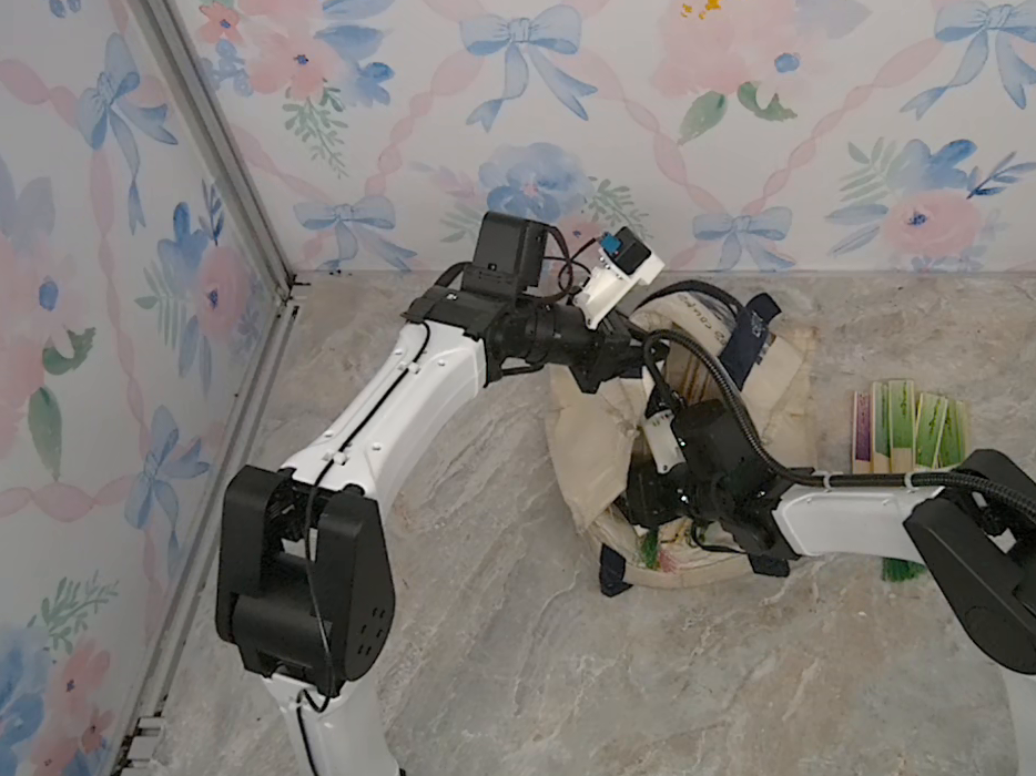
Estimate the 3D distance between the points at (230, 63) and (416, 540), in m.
0.62
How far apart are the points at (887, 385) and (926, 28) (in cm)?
44.0
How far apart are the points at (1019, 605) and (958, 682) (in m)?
0.39
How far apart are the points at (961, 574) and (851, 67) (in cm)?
69.8
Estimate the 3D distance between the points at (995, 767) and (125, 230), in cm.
106.8
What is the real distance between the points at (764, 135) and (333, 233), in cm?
63.3
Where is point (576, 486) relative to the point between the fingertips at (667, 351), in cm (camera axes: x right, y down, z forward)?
-9.6, 14.6, 6.2
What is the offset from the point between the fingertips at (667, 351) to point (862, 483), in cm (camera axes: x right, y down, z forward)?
14.8, 10.8, -17.8
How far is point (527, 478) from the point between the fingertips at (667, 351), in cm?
29.0
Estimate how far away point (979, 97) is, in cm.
104.3
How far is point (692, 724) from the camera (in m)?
0.84
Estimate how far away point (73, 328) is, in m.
0.81
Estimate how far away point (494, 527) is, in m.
0.97
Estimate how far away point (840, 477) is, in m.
0.69
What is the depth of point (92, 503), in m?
0.84
